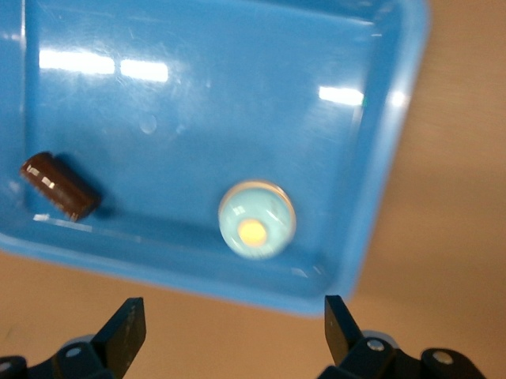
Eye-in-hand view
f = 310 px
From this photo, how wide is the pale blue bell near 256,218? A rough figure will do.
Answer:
0.06 meters
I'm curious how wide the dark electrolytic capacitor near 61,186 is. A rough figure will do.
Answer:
0.03 meters
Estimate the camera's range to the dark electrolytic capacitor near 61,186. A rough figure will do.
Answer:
0.26 meters
